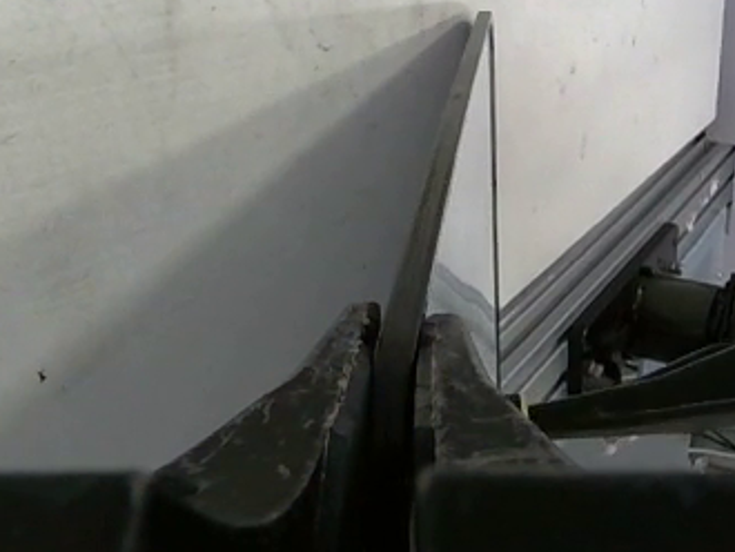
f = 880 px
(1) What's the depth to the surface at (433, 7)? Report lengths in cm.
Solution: 34cm.
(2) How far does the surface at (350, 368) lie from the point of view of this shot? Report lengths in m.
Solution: 0.11m.
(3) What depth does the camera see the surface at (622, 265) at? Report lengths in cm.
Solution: 60cm.
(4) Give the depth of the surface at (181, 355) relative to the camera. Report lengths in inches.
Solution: 10in.
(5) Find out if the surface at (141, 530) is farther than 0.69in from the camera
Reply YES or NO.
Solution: YES.
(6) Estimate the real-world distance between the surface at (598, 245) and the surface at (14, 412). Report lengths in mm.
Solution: 409mm.
